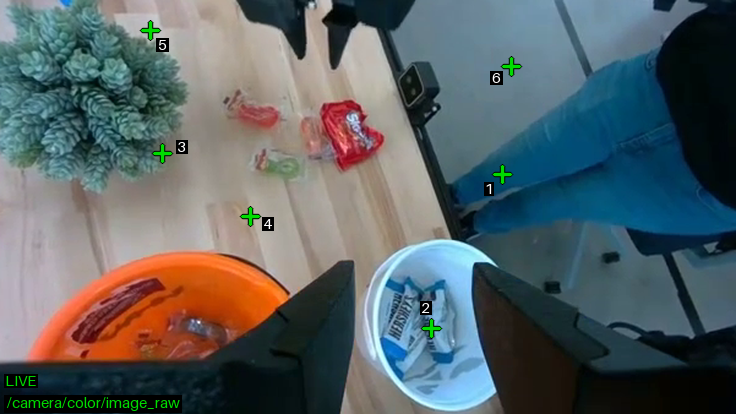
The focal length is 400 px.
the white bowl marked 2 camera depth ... 426 mm
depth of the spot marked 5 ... 450 mm
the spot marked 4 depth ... 429 mm
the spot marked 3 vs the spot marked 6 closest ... the spot marked 3
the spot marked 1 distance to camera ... 1167 mm
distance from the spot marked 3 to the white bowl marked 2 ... 339 mm
